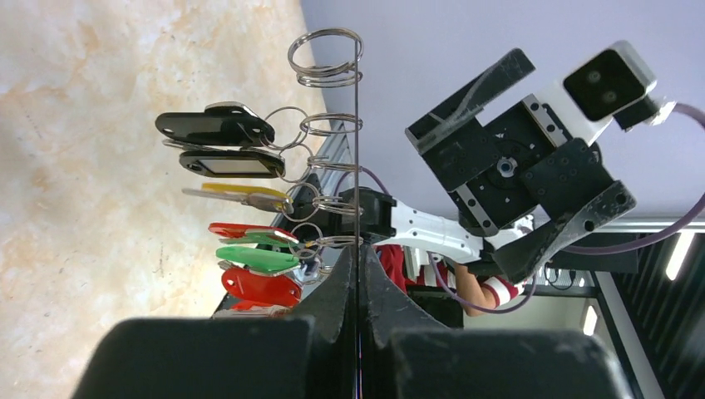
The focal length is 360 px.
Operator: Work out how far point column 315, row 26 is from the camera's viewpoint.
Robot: 66.9 cm
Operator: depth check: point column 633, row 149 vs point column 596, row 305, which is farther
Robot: point column 596, row 305
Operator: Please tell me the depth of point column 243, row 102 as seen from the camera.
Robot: 45.3 cm
